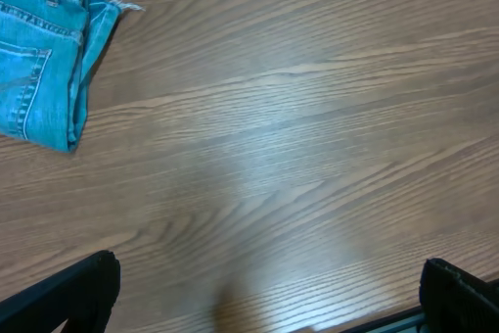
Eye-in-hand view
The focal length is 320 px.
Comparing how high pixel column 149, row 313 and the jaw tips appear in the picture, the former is lower.
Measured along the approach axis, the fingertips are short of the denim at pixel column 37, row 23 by 0.318 metres.
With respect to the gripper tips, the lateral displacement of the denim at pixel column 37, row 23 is 0.268 metres to the left.
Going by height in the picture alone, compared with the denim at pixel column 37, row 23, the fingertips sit lower.
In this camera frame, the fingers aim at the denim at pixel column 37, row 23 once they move up.
